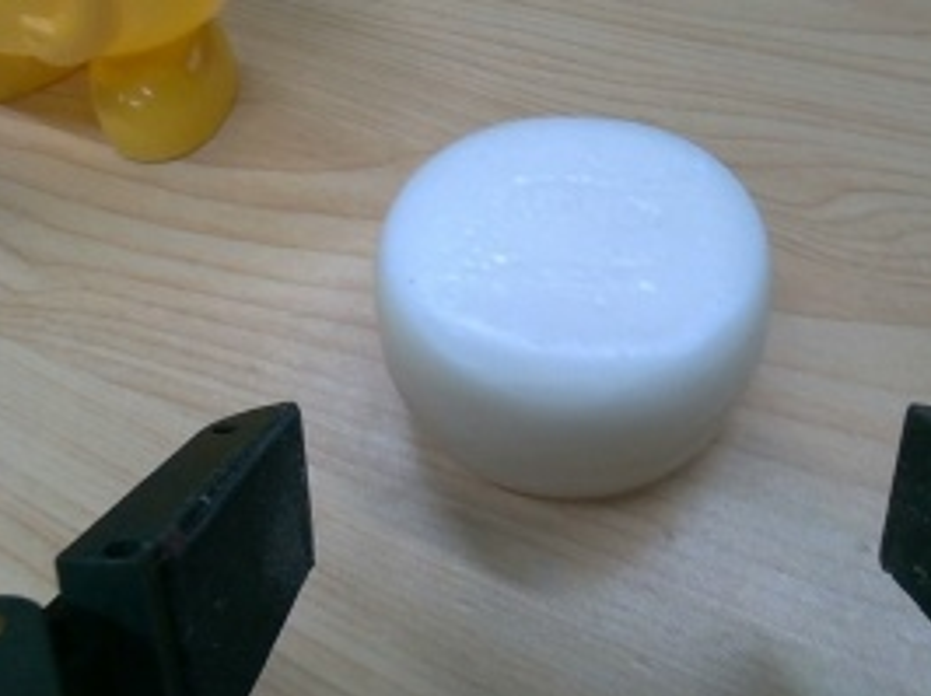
Does the white round puck-shaped block at <575, 299> fit in 3cm of space side to side? No
Which sits closer to the camera, the white round puck-shaped block at <575, 299> or the yellow bowl at <57, 54>, in this frame? Tell me briefly. The white round puck-shaped block, it seems.
